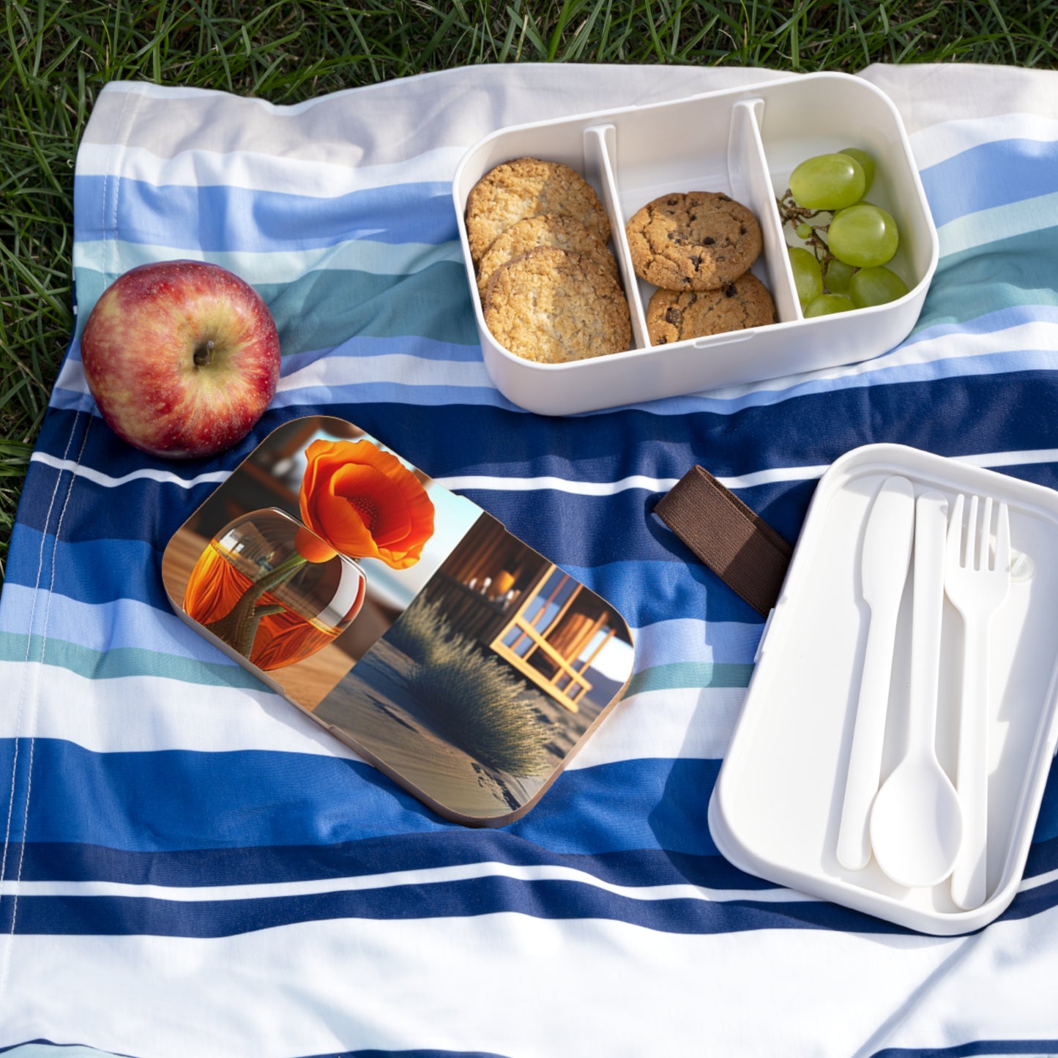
1. Across, is the red apple near (180, 358) bigger than 20 centimeters?
no
2. How long would the white bento container near (748, 175) be if I held it up to a ruler? Answer in a sentence.
I'd put the white bento container near (748, 175) at 18.0 centimeters.
3. Longest side of the plastic spoon near (918, 774) — how long? Tell me briefly.
Probably 14.1 centimeters.
